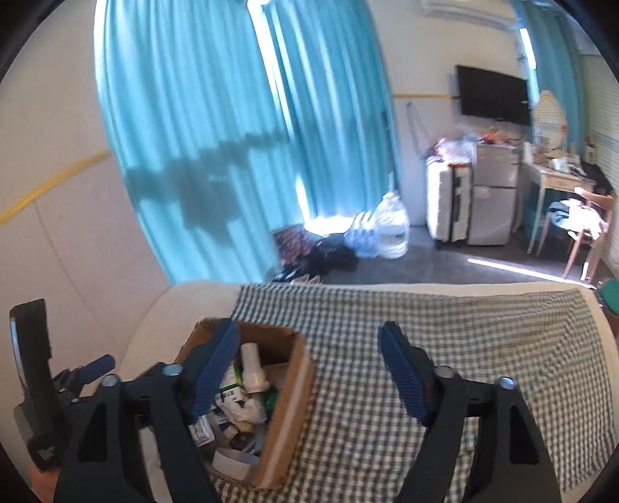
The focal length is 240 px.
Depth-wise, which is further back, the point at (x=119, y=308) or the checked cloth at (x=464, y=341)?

point at (x=119, y=308)

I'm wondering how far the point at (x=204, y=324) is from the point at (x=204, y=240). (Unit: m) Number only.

0.697

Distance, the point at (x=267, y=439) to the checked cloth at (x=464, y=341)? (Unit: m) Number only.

0.438

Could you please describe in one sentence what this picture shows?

A wide-angle view past dark gripper parts shows a checked cloth with a cardboard box of assorted items on it, in a room with blue curtains, a small fridge and a wall-mounted screen.

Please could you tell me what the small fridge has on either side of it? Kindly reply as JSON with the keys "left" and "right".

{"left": "suitcase", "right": "dressing table"}

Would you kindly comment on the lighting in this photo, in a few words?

Bright daylight with some strong shadows.

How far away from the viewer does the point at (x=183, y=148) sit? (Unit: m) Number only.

0.863

